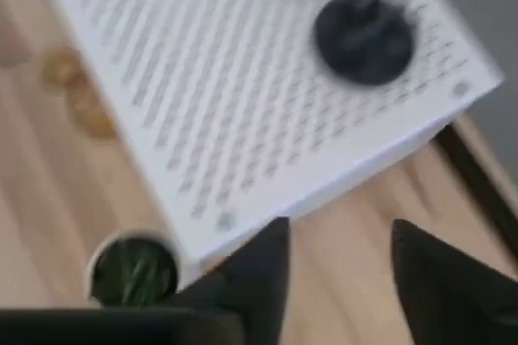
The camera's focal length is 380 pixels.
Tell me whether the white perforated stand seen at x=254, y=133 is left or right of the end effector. Left
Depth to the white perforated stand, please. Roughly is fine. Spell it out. Two hundred twenty-six millimetres
